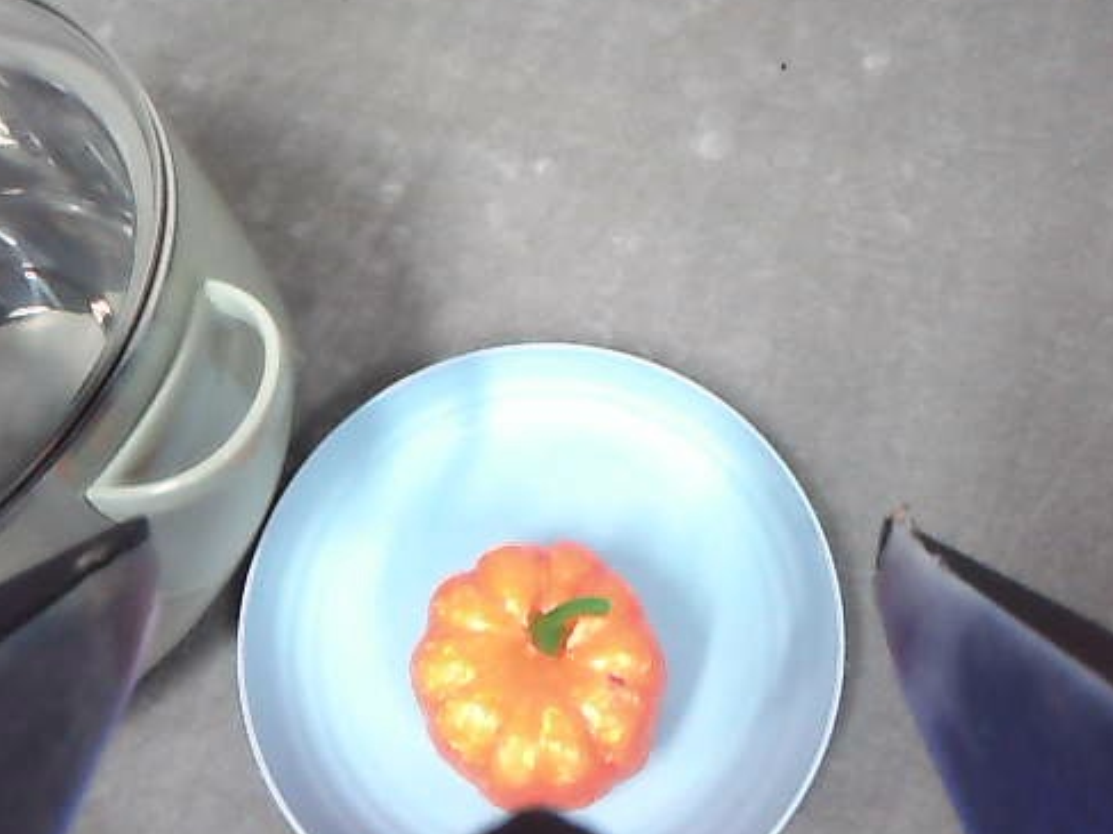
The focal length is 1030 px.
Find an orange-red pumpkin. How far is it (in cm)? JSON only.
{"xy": [538, 682], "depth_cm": 29.9}
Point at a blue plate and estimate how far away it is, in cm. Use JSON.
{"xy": [684, 464], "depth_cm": 38.0}
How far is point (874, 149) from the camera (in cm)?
44.7
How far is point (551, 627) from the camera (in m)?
0.298
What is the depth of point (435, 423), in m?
0.392
